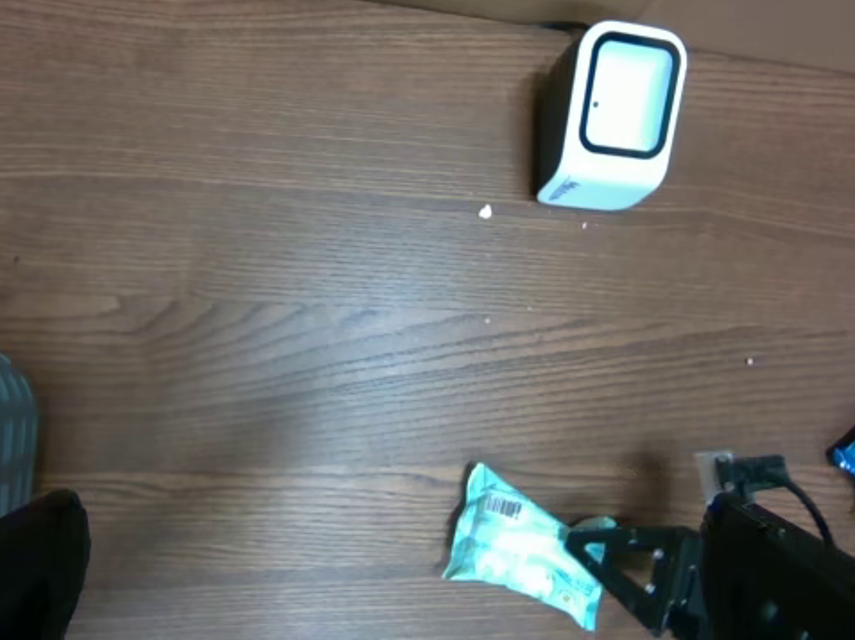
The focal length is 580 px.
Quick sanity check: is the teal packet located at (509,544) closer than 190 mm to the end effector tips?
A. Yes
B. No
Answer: B.
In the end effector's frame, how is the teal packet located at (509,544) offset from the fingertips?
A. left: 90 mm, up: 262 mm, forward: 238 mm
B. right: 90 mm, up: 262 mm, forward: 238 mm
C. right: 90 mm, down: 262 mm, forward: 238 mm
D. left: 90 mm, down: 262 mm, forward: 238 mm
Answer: C.
